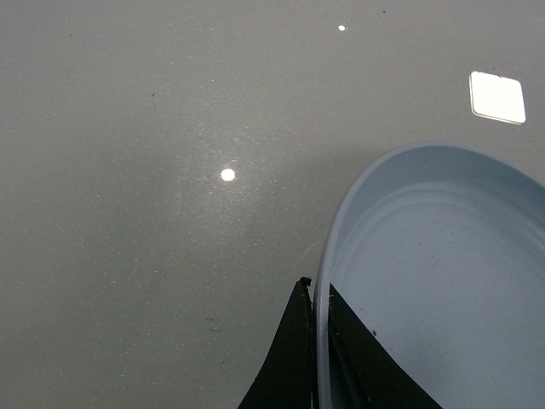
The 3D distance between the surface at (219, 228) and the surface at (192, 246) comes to 16 millimetres.
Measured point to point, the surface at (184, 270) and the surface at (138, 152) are 70 millimetres apart.
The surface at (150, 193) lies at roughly 172 millimetres from the camera.
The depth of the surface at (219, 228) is 168 millimetres.
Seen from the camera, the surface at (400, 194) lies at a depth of 152 millimetres.
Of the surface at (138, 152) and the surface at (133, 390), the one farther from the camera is the surface at (138, 152).
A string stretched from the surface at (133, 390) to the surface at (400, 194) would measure 141 millimetres.
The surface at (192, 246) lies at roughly 163 millimetres from the camera.
